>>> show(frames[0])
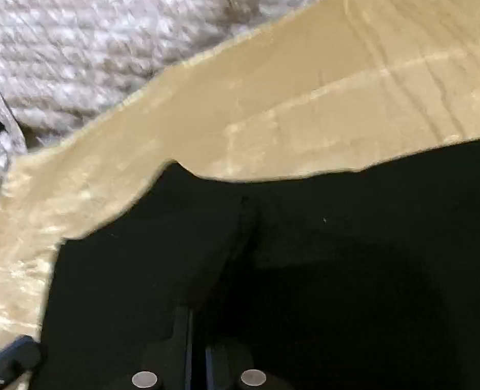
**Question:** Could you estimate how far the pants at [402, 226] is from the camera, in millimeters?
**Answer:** 107 millimetres

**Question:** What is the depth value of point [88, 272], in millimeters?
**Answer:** 186 millimetres

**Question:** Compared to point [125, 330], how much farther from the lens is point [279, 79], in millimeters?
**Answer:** 78 millimetres

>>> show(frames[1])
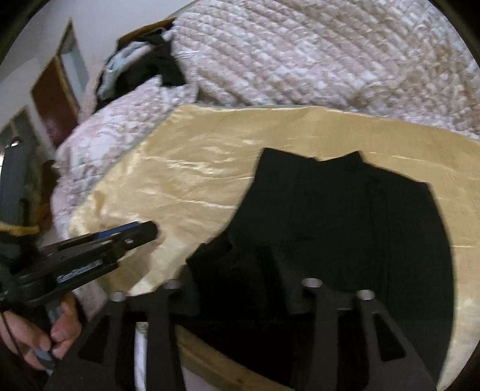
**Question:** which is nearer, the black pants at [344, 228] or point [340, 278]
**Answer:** Point [340, 278]

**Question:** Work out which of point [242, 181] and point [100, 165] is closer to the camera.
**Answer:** Point [242, 181]

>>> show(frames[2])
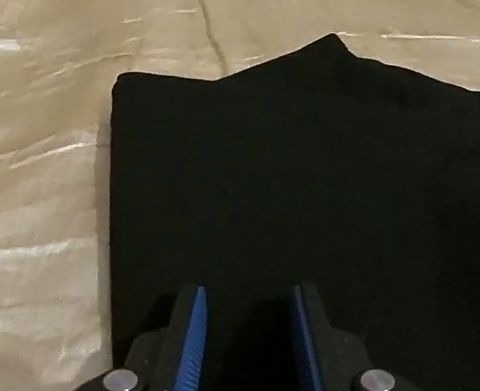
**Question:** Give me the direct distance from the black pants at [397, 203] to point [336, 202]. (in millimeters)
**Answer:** 25 millimetres

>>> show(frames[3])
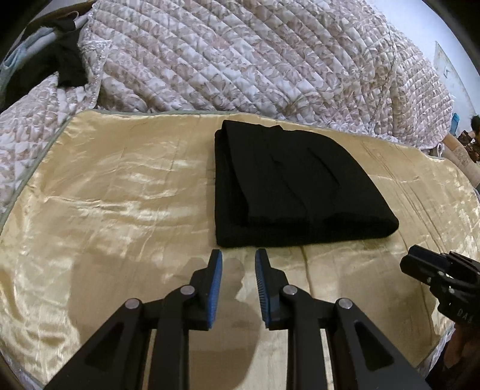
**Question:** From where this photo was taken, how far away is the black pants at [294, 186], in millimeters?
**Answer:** 169 millimetres

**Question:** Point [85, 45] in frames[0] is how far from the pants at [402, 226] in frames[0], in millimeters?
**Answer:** 469 millimetres

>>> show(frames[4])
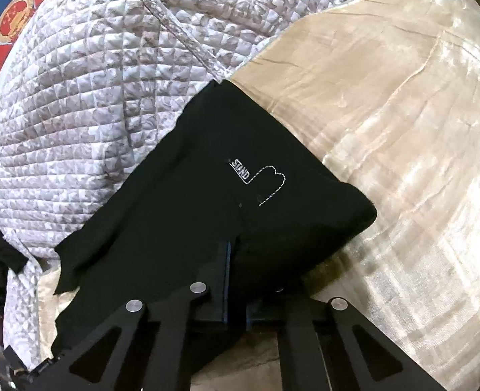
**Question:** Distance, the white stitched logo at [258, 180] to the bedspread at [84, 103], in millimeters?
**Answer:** 358 millimetres

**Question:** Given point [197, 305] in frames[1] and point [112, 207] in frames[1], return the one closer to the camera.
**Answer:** Point [197, 305] in frames[1]

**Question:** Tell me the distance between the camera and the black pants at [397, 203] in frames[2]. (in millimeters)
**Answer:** 163 millimetres

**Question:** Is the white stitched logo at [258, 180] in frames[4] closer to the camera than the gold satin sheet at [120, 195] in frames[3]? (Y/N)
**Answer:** Y

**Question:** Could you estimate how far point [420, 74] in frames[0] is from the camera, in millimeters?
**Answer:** 150 millimetres

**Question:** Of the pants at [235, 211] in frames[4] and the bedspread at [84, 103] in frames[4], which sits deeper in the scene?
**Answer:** The bedspread

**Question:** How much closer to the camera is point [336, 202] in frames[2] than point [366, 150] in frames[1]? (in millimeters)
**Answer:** 49 millimetres

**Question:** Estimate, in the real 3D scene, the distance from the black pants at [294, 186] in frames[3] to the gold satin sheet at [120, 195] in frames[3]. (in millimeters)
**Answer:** 191 millimetres

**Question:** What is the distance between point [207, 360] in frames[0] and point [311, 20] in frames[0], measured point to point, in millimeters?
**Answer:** 287 millimetres

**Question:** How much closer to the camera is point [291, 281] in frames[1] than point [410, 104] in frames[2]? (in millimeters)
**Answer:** 119 millimetres

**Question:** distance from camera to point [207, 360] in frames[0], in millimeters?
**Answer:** 83 millimetres

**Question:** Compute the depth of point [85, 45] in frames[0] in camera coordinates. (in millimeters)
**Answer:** 395 millimetres

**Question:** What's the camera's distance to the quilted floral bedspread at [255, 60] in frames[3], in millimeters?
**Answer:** 309 millimetres

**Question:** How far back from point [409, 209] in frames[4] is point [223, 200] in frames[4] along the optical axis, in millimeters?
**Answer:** 78 millimetres

